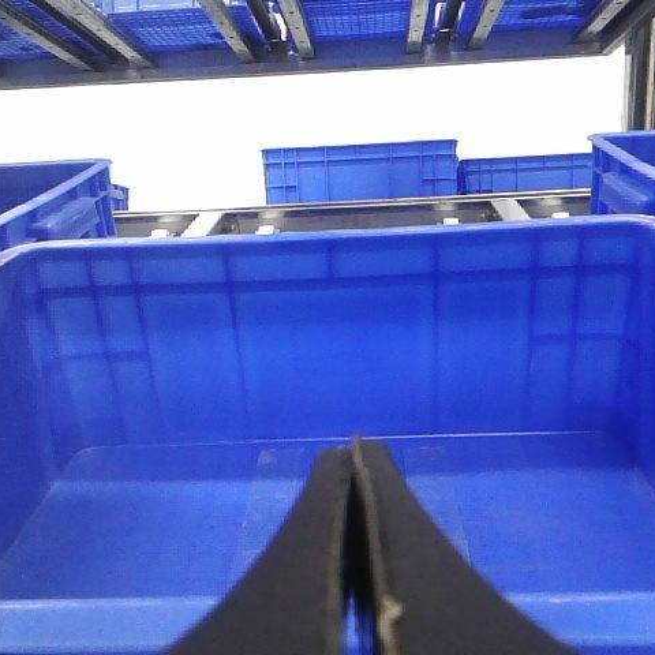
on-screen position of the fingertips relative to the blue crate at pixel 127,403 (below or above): below
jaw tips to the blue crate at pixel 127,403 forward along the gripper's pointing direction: 342 millimetres
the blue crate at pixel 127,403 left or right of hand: left
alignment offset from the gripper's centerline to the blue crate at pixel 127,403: left 162 millimetres, down 166 millimetres
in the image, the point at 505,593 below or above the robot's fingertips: below
